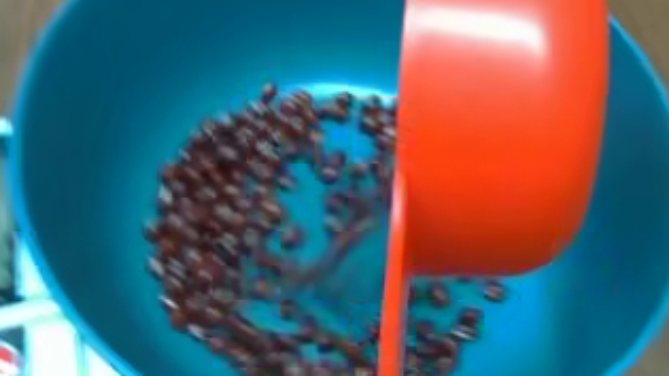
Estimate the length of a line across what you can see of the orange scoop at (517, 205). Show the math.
Actual size ≈ 2.9 cm
Endpoints: (394, 196), (585, 210)
Apparent size = √((585 − 394)² + (210 − 196)²) = 192 px
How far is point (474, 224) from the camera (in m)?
0.10
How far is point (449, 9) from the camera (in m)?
0.09
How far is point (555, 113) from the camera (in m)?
0.09
